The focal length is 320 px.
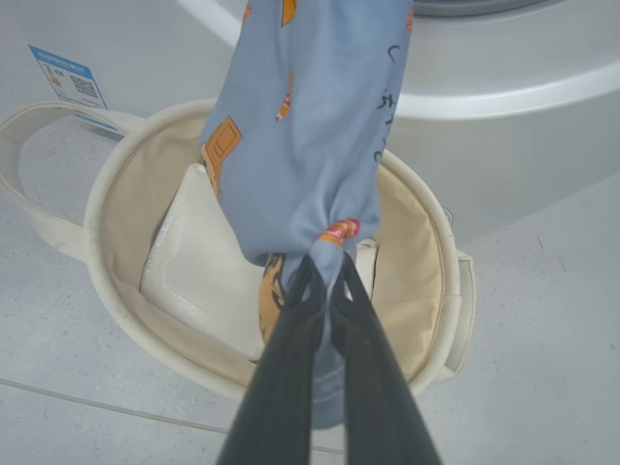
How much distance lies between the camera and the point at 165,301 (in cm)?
33.3

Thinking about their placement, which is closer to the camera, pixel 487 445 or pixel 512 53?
pixel 512 53

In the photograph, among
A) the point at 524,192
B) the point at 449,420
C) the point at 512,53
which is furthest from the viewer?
the point at 449,420

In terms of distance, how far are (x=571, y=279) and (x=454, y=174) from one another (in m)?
0.547

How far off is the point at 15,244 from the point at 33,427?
0.695ft

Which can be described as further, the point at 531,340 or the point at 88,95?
the point at 531,340

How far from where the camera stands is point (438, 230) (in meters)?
0.271

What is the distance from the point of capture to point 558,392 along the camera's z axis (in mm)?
537

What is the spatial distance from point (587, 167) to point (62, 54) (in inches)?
20.84

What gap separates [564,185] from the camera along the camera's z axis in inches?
11.56

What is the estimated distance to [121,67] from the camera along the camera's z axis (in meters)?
0.325

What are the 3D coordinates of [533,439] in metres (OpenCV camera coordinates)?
(0.372, 0.348, 0.494)

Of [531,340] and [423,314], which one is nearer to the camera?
[423,314]

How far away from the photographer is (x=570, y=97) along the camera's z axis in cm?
22.0

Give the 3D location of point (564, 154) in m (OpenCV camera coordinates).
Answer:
(0.228, -0.070, 0.260)

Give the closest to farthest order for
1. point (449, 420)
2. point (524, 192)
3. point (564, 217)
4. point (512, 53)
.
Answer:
point (512, 53), point (524, 192), point (449, 420), point (564, 217)

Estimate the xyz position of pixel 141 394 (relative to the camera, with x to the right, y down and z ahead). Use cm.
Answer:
(-19.6, 19.0, 38.8)

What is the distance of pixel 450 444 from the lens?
0.459 meters

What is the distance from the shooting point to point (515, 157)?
11.08 inches

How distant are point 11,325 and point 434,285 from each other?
1.522ft

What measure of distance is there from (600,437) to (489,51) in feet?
2.401

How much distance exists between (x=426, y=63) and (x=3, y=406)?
542mm

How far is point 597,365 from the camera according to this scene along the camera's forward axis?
1.920ft
